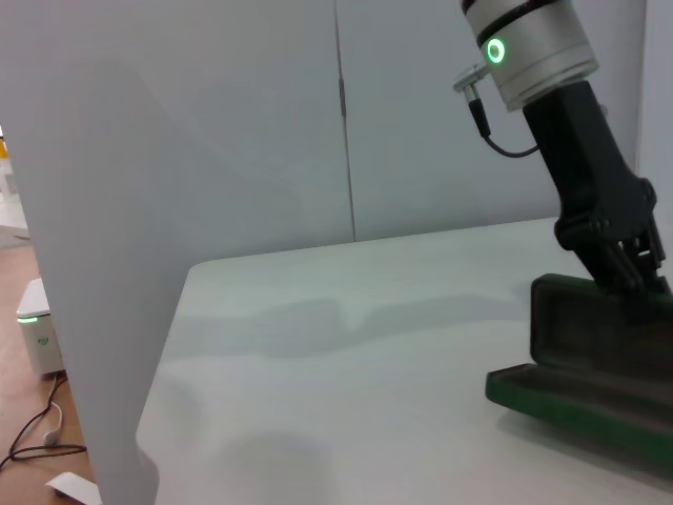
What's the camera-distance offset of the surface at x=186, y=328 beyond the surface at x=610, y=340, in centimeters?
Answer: 18.4
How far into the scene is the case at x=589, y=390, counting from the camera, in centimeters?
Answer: 39.8
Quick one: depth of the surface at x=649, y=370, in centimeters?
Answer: 39.7
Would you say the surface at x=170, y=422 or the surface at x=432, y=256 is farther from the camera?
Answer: surface at x=432, y=256
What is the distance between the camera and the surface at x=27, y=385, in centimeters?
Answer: 209.4
